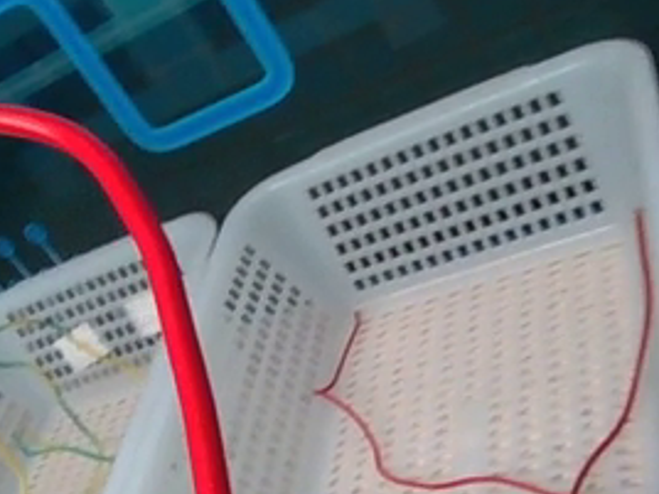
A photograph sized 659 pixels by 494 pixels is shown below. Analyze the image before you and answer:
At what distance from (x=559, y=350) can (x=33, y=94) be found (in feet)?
1.27

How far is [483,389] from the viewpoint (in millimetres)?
533

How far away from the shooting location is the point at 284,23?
0.59 meters

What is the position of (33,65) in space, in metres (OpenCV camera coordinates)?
(-0.200, -0.123, 0.644)

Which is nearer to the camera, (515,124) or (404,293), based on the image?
(515,124)

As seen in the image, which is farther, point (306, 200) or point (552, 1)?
point (306, 200)

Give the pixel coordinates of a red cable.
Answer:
(180, 369)

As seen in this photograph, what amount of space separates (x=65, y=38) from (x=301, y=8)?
0.524ft

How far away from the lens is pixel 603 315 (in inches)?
20.98

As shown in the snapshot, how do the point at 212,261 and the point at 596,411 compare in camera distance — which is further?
the point at 212,261

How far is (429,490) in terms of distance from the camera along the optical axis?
0.50m

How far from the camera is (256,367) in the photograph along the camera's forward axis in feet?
1.83

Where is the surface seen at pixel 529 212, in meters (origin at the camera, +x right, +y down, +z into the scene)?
(0.117, -0.019, 0.593)

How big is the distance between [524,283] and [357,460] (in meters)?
0.15

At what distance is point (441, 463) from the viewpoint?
50.8 centimetres

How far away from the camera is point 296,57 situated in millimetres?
607

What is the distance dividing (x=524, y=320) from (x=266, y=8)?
23.9 cm

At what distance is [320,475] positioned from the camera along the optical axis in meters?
0.54
